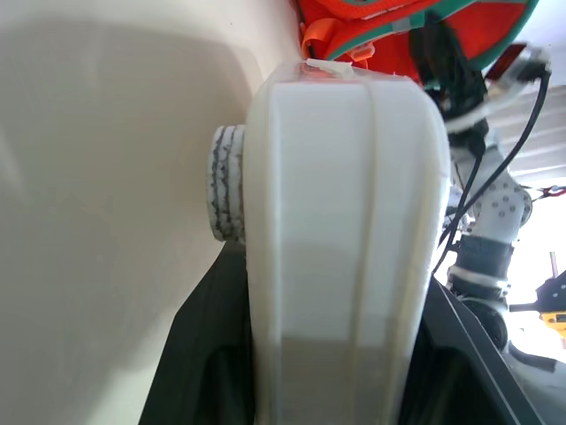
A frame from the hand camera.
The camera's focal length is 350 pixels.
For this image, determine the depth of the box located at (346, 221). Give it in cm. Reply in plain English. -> Around 5.6 centimetres.
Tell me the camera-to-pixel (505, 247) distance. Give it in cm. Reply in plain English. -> That's 34.9 centimetres.
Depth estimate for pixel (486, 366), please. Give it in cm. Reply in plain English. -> The depth is 5.7 centimetres.
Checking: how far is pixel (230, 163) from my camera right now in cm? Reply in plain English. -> Roughly 6.3 centimetres.
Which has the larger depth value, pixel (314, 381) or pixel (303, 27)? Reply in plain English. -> The farther one is pixel (303, 27).
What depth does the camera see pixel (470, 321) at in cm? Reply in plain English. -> I'd say 6.5 centimetres.
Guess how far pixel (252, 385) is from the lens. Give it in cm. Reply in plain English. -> Maybe 6.4 centimetres.
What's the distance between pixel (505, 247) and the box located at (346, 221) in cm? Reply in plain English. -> I get 36.4 centimetres.
